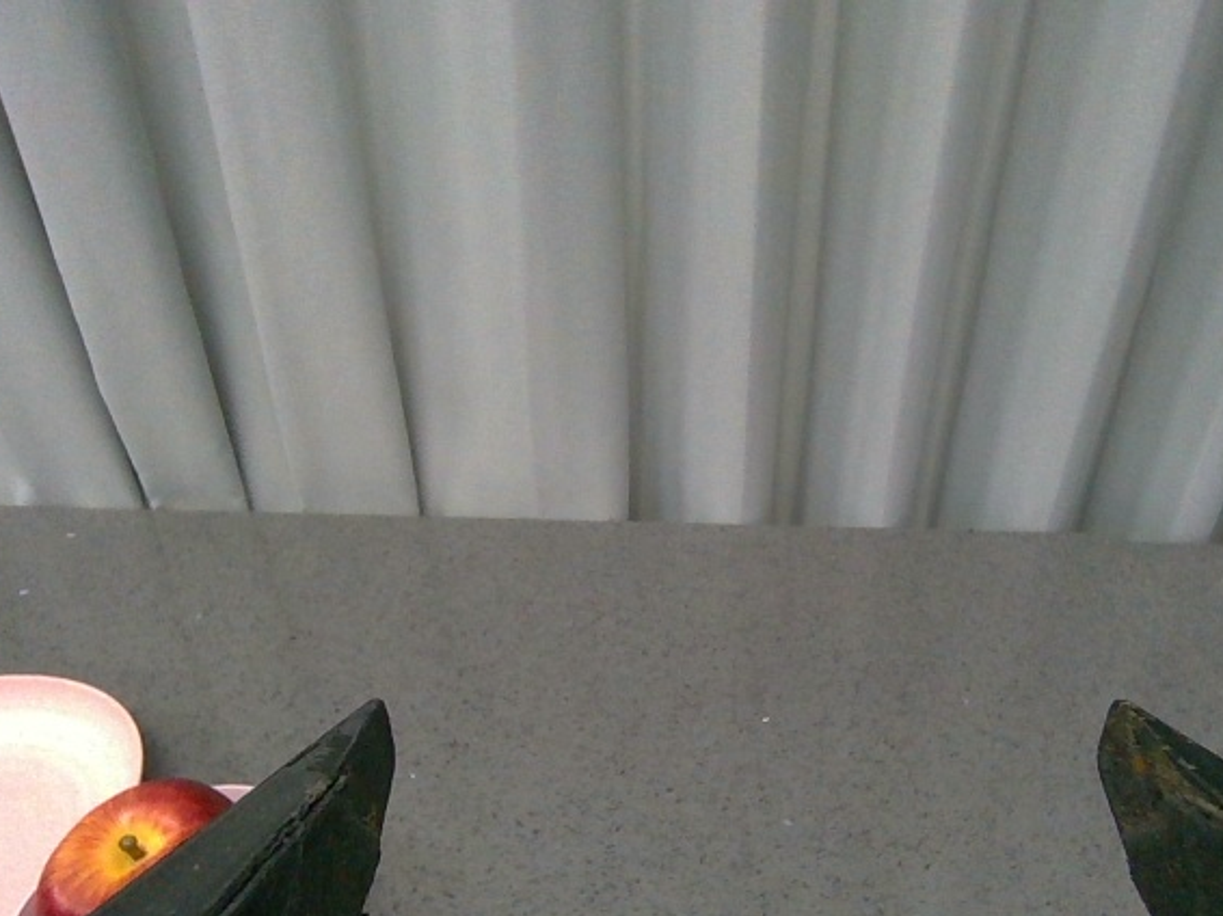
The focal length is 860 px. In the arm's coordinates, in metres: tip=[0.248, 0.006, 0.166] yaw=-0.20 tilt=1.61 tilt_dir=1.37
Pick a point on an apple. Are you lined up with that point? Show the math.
Apple: at (128, 832)
Where the gripper would land if lowered vertically: below the picture
Error right in the picture: about -0.202 m
Error up in the picture: about 0.142 m
Picture right, in the arm's axes = (cos(yaw), sin(yaw)) = (cos(-0.20), sin(-0.20)) = (0.980, -0.199)
Picture up, in the arm's axes = (-sin(yaw), cos(yaw)) = (0.199, 0.980)
Move = error right * picture right + error up * picture up = -0.202 * (0.980, -0.199) + 0.142 * (0.199, 0.980) = (-0.170, 0.179) m
New position = tip + move = (0.248, 0.006) + (-0.170, 0.179) = (0.078, 0.185) m
Distance to move = sqrt((-0.170)^2 + 0.179^2) = 0.247 m
Lined up (within 0.02 m)? 0.247 >= 0.02, so no
